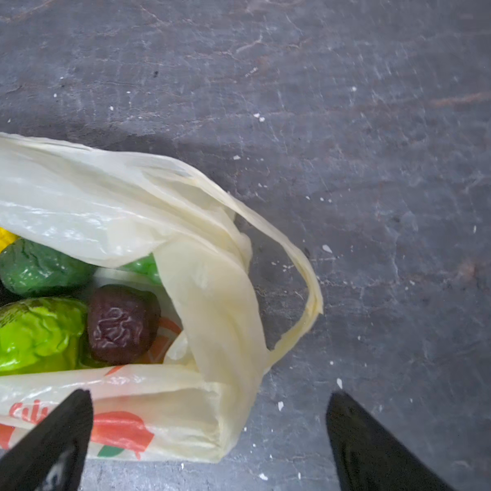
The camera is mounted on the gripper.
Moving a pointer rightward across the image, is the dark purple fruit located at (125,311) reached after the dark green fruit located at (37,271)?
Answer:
yes
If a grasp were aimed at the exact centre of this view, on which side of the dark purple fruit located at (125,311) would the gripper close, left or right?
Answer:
right
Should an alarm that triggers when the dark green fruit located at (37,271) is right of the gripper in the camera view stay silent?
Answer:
yes
